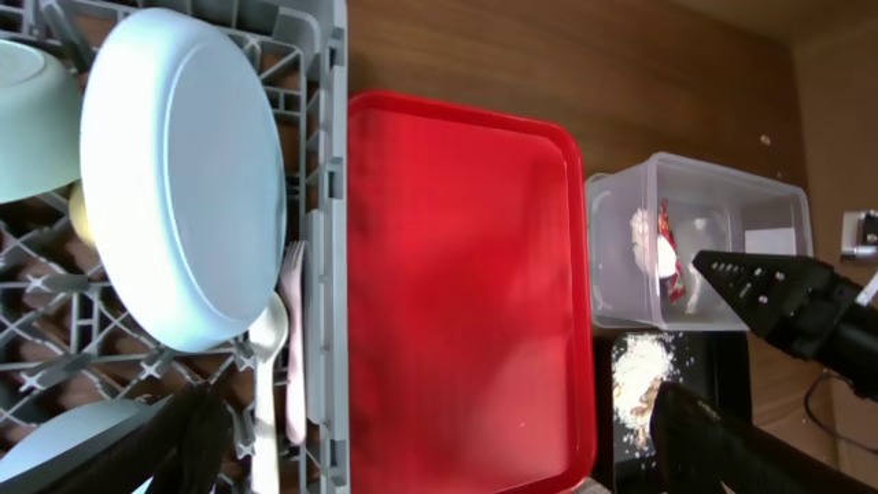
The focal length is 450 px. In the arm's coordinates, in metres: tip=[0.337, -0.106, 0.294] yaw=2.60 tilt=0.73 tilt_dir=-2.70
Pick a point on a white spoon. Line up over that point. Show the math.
White spoon: pixel (269, 328)
Spot straight below the gripper: (279, 333)
Offset right in the picture ≈ -0.007 m
Offset up in the picture ≈ 0.003 m
Picture right, in the arm's axes = (cos(yaw), sin(yaw)) = (cos(2.60), sin(2.60)) = (-0.857, 0.516)
Picture up, in the arm's axes = (-sin(yaw), cos(yaw)) = (-0.516, -0.857)
Move = offset right × picture right + offset up × picture up = -0.007 × (-0.857, 0.516) + 0.003 × (-0.516, -0.857) = (0.004, -0.006) m
New position = tip + move = (0.337, -0.106) + (0.004, -0.006) = (0.341, -0.112) m
Length of the move = √(0.004² + (-0.006)²) = 0.007 m
Lined up before moving (within 0.02 m)? 0.007 < 0.02, so yes
